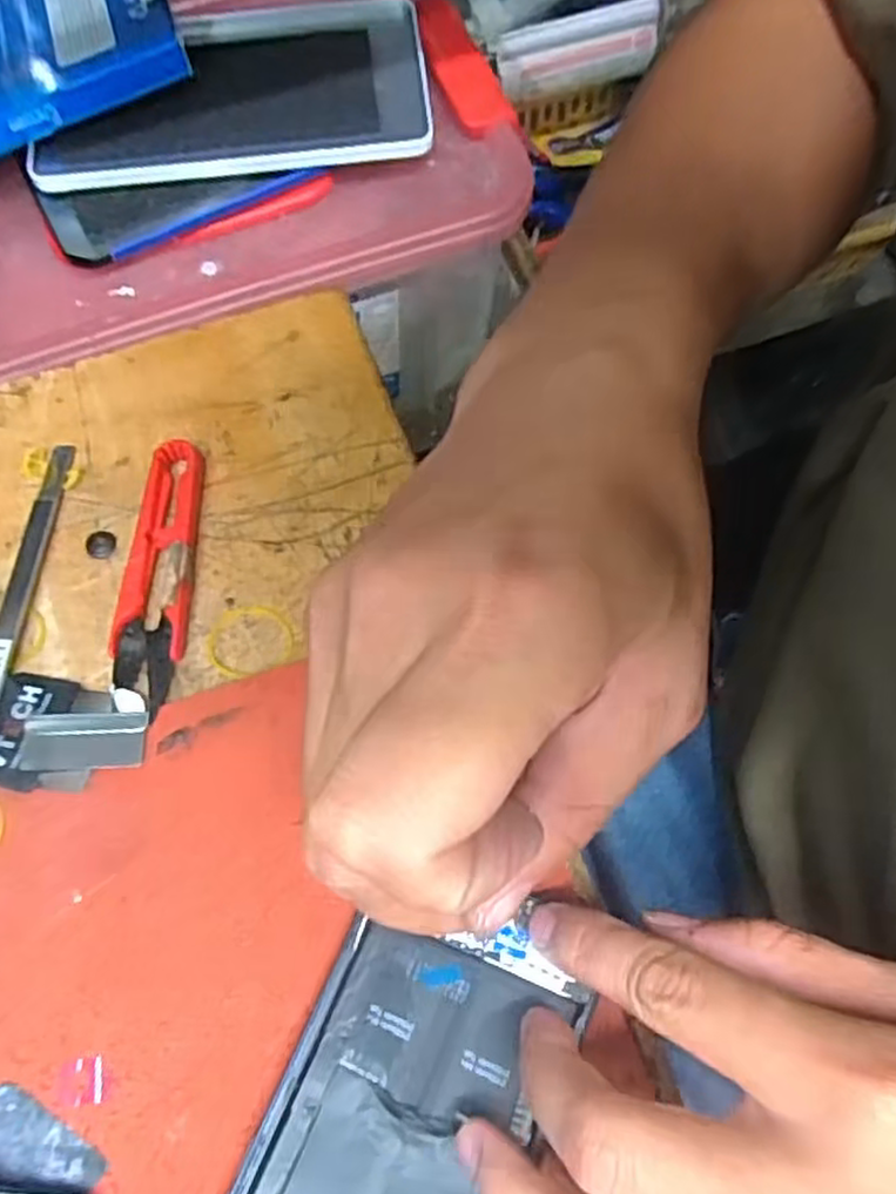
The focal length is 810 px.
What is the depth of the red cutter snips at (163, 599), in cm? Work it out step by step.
Edge pixels: (201, 452), (148, 719)
Physical span ≈ 9.4 cm
Apparent span = √((201 - 148)² + (719 - 452)²) = 272 px
Depth = focal length · physical span / apparent span = 810 · 9.4 / 272 = 28.0 cm
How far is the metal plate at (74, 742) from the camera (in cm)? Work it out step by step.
Edge pixels: (19, 746), (146, 739)
Physical span ≈ 4.1 cm
Apparent span = √((146 - 19)² + (746 - 739)²) = 127 px
Depth = focal length · physical span / apparent span = 810 · 4.1 / 127 = 26.1 cm
